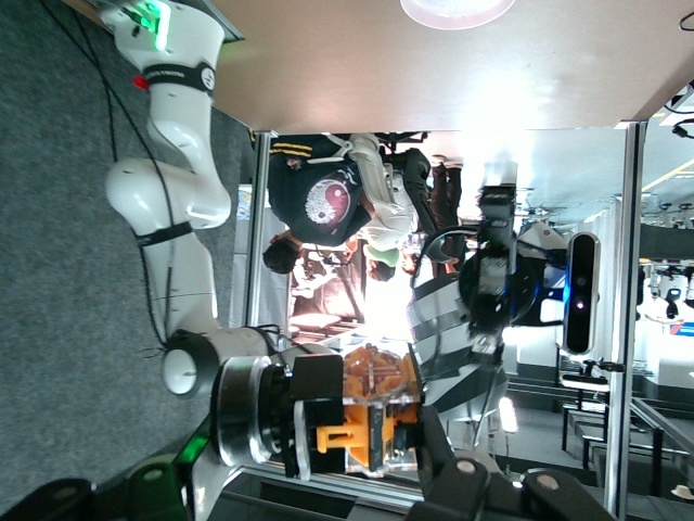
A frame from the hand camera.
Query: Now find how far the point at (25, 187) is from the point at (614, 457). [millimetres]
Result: Approx. 1544mm.
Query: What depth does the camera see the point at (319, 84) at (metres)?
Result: Approx. 1.070m.
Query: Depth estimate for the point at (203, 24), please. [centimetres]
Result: Approx. 77.7cm.
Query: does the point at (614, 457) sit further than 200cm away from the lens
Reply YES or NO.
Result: NO.
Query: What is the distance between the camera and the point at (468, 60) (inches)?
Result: Approx. 36.0in.
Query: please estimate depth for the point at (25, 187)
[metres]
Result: Approx. 0.782m.
